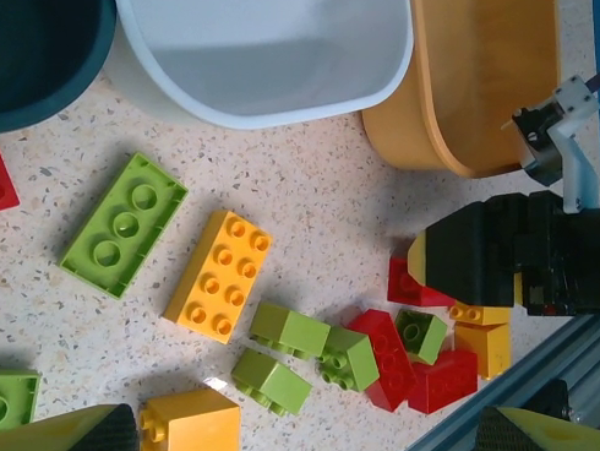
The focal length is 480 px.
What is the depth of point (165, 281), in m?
0.249
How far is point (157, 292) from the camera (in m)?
0.247
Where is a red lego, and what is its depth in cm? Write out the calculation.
Location: (396, 381)
Endpoints: (367, 310), (397, 407)
Size in the image = √((397 − 367)² + (407 − 310)²) = 102 px
Physical size ≈ 7.1 cm
Depth = focal length × physical size / size in the image = 480 × 7.1 / 102 = 33.4 cm
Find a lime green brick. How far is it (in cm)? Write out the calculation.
Location: (268, 381)
Endpoints: (238, 363), (302, 403)
Size in the image = √((302 − 238)² + (403 − 363)²) = 75 px
Physical size ≈ 4.3 cm
Depth = focal length × physical size / size in the image = 480 × 4.3 / 75 = 27.5 cm
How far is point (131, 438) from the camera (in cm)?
9.0
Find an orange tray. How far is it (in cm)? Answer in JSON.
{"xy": [486, 30], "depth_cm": 39.0}
